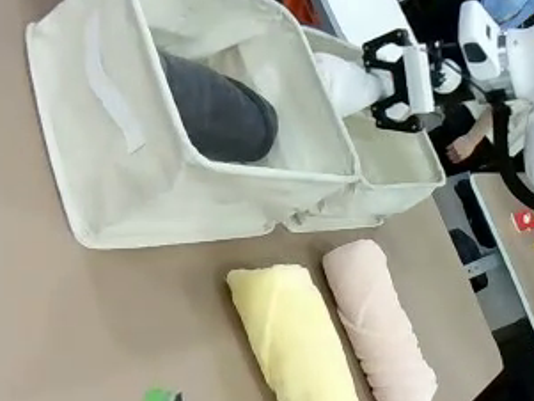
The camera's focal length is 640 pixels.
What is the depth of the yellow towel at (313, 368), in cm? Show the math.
Real size ≈ 7.4 cm
Endpoints: (270, 386), (344, 357)
Size in the image = √((344 − 270)² + (386 − 357)²) = 79 px
Distance from the camera = focal length × real size / size in the image = 640 × 7.4 / 79 = 59.9 cm
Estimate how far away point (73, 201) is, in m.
0.478
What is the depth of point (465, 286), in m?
1.204
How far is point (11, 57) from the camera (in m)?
0.481
